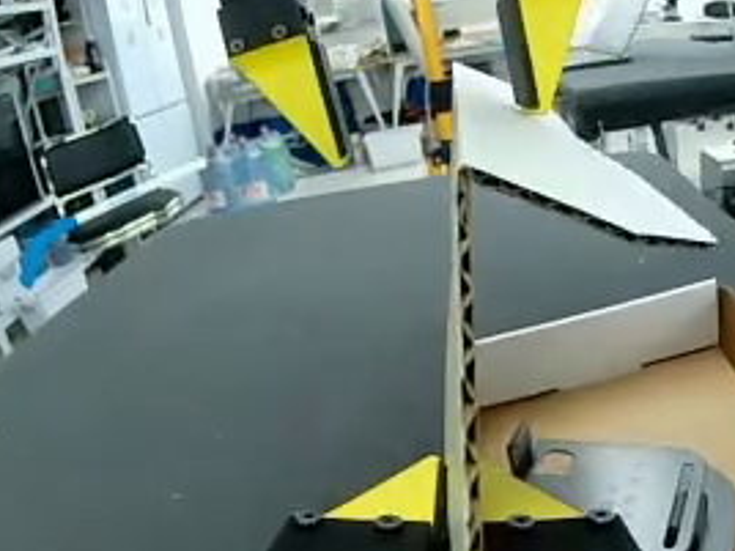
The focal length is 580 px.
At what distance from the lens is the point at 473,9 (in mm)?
4287

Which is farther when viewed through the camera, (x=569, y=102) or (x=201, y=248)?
(x=569, y=102)

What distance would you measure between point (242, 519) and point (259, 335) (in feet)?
0.616

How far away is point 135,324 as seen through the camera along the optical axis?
0.502m

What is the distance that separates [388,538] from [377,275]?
1.296 feet

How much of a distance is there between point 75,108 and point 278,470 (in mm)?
3710

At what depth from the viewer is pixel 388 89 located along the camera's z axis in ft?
14.524

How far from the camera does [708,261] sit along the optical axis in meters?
0.357

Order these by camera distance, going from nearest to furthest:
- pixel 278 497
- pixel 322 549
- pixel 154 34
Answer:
pixel 322 549 → pixel 278 497 → pixel 154 34

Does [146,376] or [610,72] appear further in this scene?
[610,72]

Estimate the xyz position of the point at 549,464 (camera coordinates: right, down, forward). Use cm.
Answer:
(6.4, 6.9, 19.4)

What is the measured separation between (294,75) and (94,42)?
4246mm

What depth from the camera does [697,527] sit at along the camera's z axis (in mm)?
161

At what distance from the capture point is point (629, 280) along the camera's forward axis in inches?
14.33

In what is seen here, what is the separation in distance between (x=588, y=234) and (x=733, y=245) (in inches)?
4.80

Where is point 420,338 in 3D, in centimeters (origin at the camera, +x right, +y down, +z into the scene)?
(3.3, 4.0, 36.5)

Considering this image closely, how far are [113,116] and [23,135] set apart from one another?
0.927 m

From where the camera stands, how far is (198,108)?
452.6 cm

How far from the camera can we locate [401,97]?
4.388 metres

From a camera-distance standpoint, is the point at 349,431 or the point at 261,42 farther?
the point at 349,431

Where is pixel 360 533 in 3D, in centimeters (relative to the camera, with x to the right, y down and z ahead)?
(-0.2, 4.0, 8.4)

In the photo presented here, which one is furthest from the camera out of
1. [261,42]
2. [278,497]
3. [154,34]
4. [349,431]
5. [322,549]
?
[154,34]

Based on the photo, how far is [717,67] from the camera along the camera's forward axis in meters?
1.154
